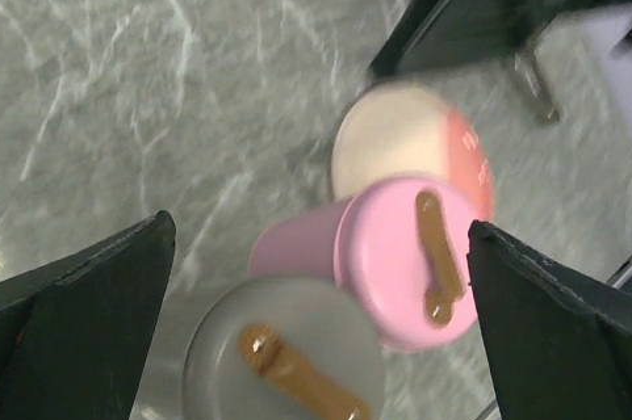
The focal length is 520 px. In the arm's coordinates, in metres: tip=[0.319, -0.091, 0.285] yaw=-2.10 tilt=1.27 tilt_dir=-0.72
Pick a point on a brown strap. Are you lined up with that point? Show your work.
Brown strap: pixel (272, 358)
Going straight down, the gripper lands at: (135, 298)
Gap right in the image ≈ 0.033 m
Gap up in the image ≈ -0.036 m
Image right, in the arm's axes = (cos(yaw), sin(yaw)) = (cos(-2.10), sin(-2.10)) = (-0.505, -0.863)
Image up, in the arm's axes = (-sin(yaw), cos(yaw)) = (0.863, -0.505)
Move = gap right × image right + gap up × image up = 0.033 × (-0.505, -0.863) + (-0.036) × (0.863, -0.505) = (-0.048, -0.010) m
Target = tip + move = (0.319, -0.091) + (-0.048, -0.010) = (0.271, -0.101) m
Distance to move = √((-0.048)² + (-0.010)²) = 0.049 m
Lined up (within 0.02 m)? 0.049 ≥ 0.02, so no
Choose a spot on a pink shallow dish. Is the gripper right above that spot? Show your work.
Pink shallow dish: pixel (398, 131)
Going straight down, the gripper lands at: (135, 298)
Gap right in the image ≈ 0.234 m
Gap up in the image ≈ 0.182 m
Image right, in the arm's axes = (cos(yaw), sin(yaw)) = (cos(-2.10), sin(-2.10)) = (-0.505, -0.863)
Image up, in the arm's axes = (-sin(yaw), cos(yaw)) = (0.863, -0.505)
Move = gap right × image right + gap up × image up = 0.234 × (-0.505, -0.863) + 0.182 × (0.863, -0.505) = (0.039, -0.294) m
Target = tip + move = (0.319, -0.091) + (0.039, -0.294) = (0.358, -0.385) m
Distance to move = √(0.039² + (-0.294)²) = 0.297 m
Lined up (within 0.02 m)? 0.297 ≥ 0.02, so no
